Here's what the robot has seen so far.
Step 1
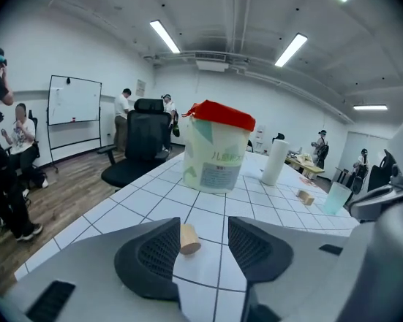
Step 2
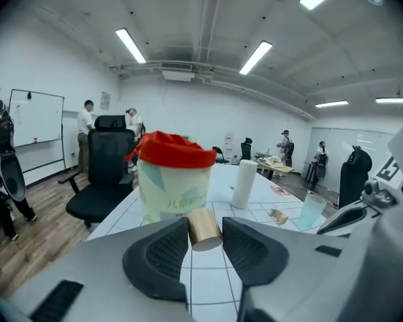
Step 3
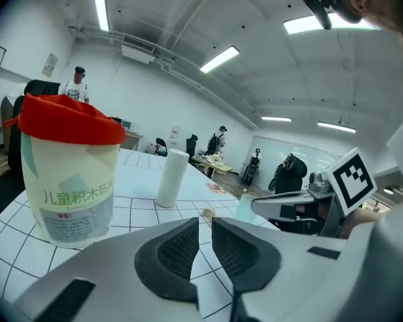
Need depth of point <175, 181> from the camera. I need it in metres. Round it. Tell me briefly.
Depth: 0.3 m.
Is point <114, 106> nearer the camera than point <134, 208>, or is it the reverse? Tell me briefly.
That would be point <134, 208>.
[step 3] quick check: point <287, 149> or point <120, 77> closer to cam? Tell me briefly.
Point <120, 77> is closer to the camera.
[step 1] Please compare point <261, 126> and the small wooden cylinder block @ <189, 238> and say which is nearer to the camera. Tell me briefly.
The small wooden cylinder block @ <189, 238> is nearer.
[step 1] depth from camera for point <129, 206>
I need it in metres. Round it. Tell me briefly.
The depth is 0.2 m.
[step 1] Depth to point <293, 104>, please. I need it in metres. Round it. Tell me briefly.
About 2.9 m from the camera.
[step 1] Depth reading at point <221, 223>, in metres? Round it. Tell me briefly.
Around 0.2 m.
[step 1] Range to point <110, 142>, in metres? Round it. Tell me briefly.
2.7 m or so.
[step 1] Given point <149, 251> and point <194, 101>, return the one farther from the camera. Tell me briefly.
That's point <194, 101>.
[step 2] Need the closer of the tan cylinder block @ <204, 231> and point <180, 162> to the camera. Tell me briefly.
The tan cylinder block @ <204, 231> is in front.
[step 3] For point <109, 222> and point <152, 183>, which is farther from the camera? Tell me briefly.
The farther one is point <152, 183>.
